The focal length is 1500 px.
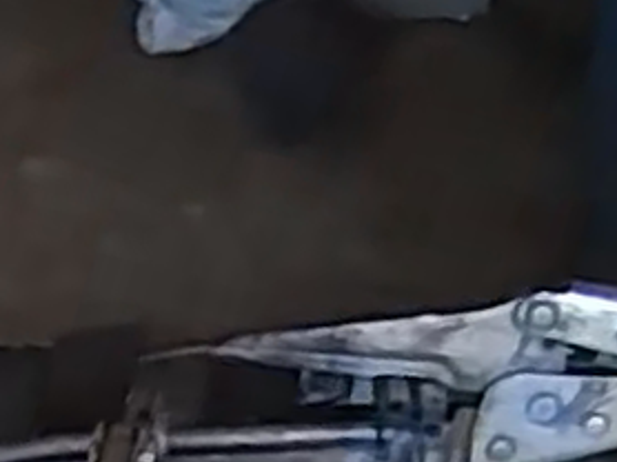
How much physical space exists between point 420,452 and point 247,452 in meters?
0.04

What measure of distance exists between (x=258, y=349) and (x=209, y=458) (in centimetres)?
3.1

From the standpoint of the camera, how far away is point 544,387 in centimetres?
38.2

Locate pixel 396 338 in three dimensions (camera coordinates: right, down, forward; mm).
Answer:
(22, 27, 381)

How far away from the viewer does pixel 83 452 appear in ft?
1.21

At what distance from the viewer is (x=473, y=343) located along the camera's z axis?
0.38 metres

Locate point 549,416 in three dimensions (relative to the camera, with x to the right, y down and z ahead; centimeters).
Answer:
(6.2, 4.8, 38.4)

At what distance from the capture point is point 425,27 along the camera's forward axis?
2.48 meters

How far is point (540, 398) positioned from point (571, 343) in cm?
1.7

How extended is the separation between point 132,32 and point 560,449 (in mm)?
2353

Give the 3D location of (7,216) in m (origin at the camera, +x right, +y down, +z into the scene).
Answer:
(-0.423, -0.019, 2.178)

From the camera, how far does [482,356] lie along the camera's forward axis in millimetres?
381

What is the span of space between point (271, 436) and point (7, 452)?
0.211 feet

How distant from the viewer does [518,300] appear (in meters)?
0.37

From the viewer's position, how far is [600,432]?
1.264 feet

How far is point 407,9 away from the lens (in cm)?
258.2

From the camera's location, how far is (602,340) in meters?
0.38
